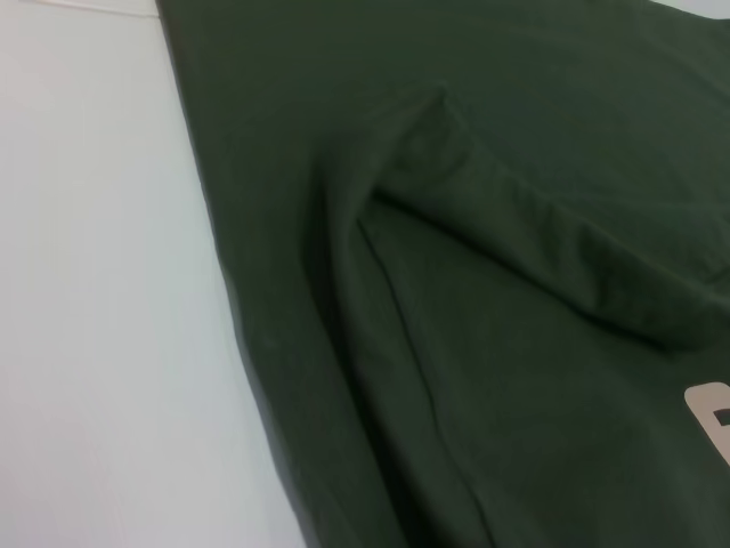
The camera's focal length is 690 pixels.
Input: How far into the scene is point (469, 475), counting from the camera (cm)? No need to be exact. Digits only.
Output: 23
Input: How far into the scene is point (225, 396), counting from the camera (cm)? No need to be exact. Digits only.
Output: 22
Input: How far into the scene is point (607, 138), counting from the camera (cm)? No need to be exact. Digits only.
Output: 41
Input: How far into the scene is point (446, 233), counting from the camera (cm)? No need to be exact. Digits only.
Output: 30
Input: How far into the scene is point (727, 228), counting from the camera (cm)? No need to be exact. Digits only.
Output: 40
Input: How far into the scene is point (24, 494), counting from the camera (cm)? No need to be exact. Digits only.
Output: 18
